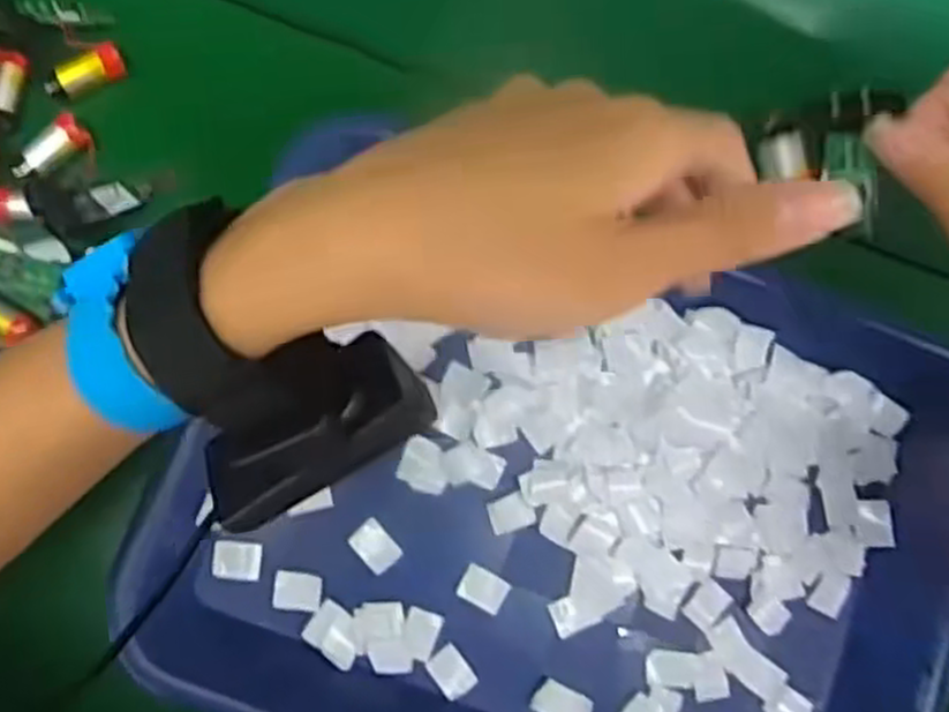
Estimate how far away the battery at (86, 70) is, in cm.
40.1
